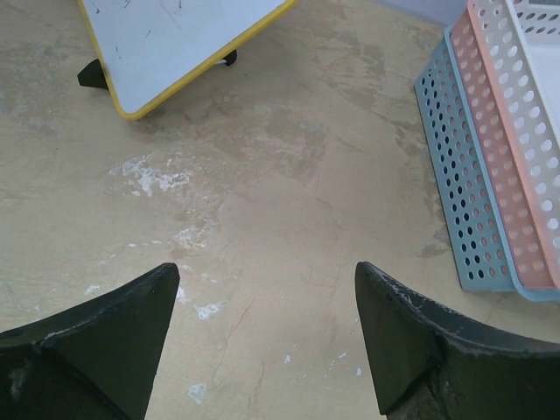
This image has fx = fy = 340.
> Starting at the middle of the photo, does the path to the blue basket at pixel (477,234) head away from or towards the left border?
away from
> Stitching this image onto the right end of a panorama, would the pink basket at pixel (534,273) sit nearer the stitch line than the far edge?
no
